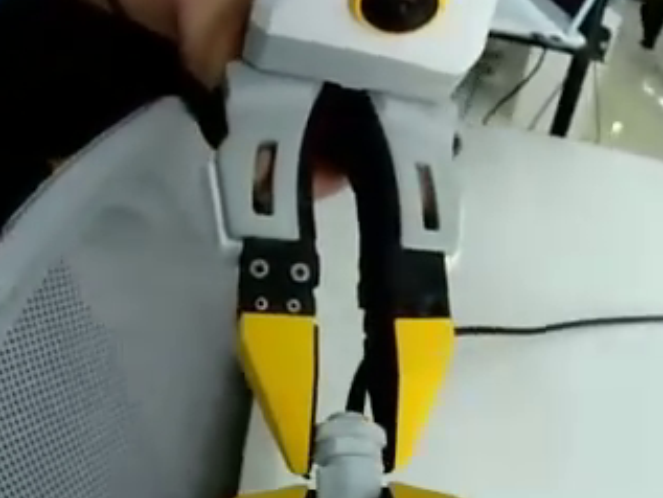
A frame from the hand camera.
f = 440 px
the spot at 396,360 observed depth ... 127 millimeters
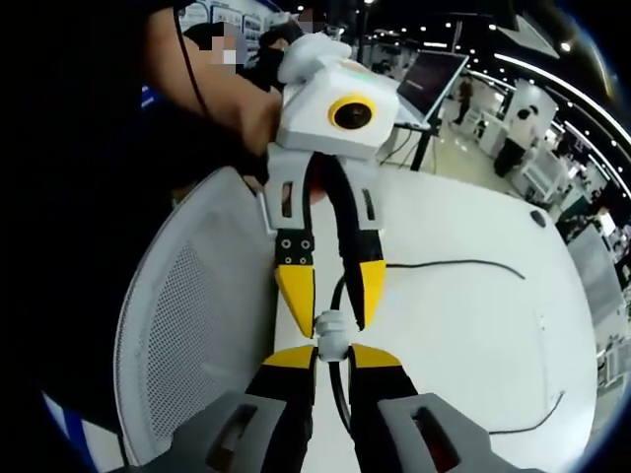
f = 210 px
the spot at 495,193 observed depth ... 564 millimeters
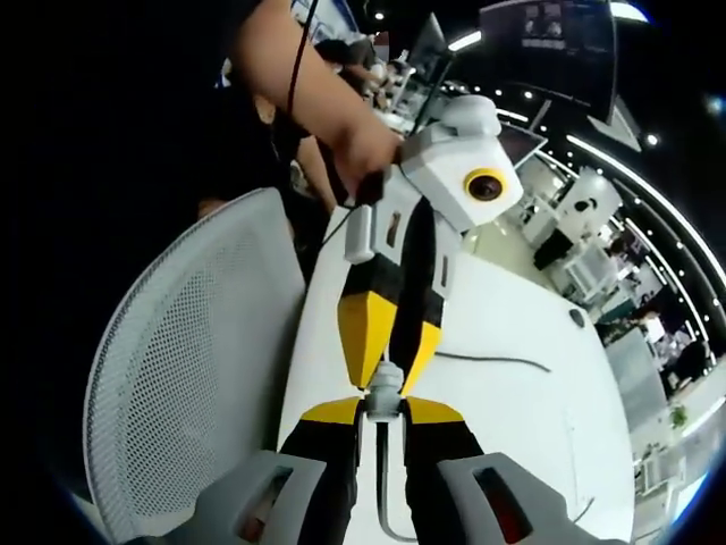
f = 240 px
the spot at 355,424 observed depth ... 79 millimeters
